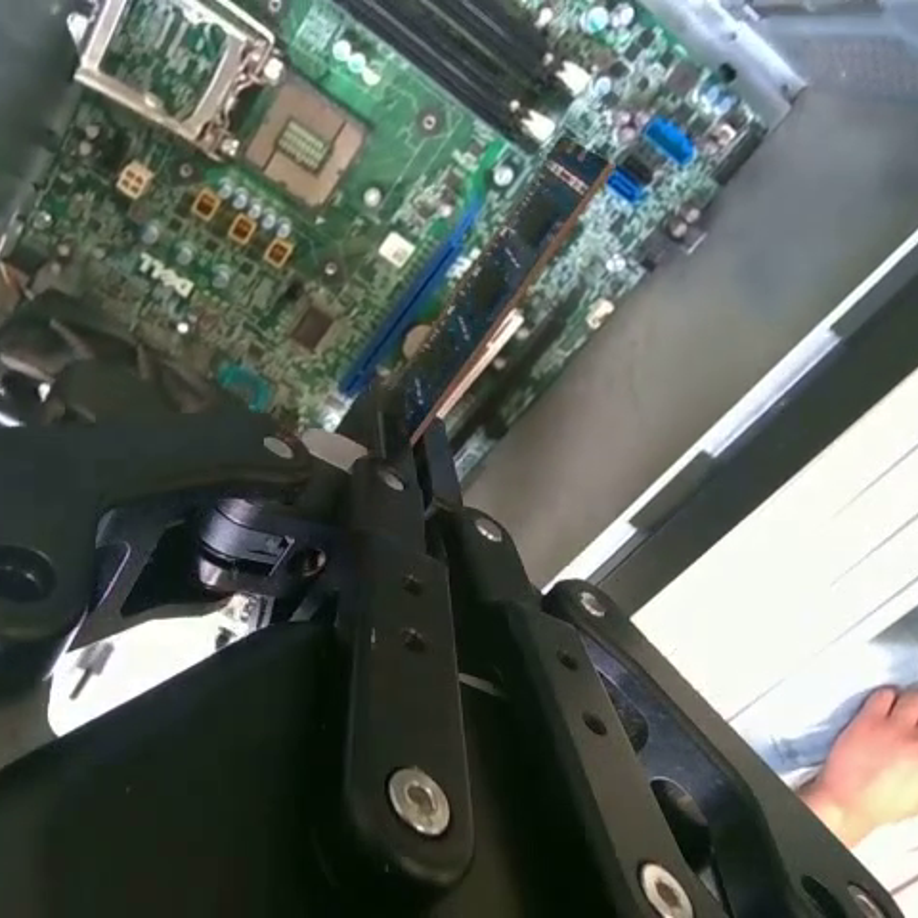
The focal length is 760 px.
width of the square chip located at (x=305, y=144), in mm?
Around 39 mm across.
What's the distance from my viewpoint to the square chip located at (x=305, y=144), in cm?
The depth is 31.8 cm.
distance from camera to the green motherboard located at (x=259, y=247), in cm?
I'd estimate 34.1 cm.
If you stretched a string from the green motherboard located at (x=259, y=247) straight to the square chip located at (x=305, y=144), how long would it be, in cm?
Close to 4.9 cm.
